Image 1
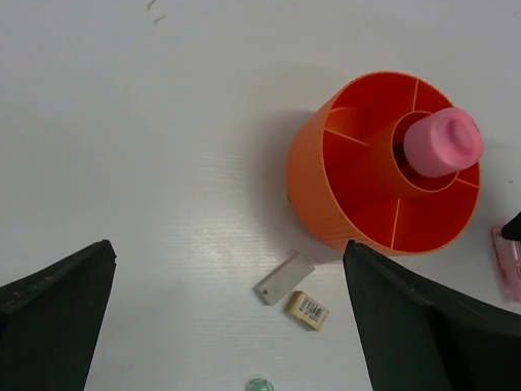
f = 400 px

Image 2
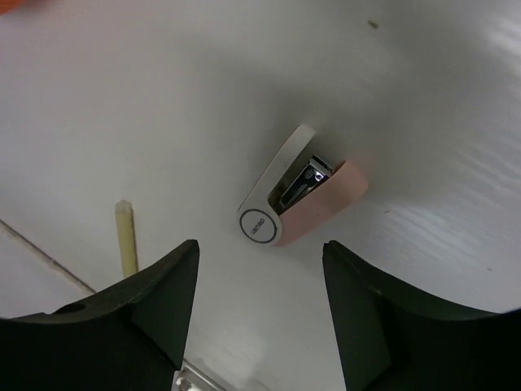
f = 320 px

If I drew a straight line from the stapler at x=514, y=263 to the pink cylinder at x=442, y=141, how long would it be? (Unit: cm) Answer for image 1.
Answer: Measured in 3D, the distance from the stapler at x=514, y=263 to the pink cylinder at x=442, y=141 is 25.5 centimetres.
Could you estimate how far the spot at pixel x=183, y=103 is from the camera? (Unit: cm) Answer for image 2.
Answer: The estimated depth of the spot at pixel x=183, y=103 from the camera is 18.6 centimetres.
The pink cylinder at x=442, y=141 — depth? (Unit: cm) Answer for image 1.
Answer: The z-distance from the camera to the pink cylinder at x=442, y=141 is 26.2 centimetres.
